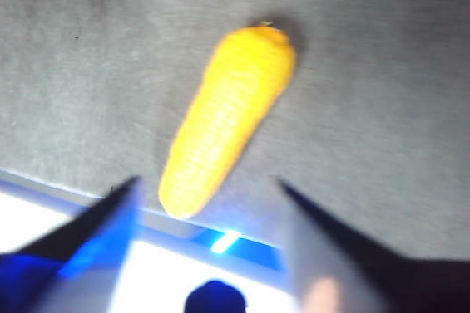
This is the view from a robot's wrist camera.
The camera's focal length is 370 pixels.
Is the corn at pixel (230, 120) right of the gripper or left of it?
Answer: Right
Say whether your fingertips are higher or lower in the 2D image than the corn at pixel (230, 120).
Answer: Lower
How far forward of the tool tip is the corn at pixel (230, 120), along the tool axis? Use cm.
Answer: 8.7 centimetres
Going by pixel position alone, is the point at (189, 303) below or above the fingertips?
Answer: Below
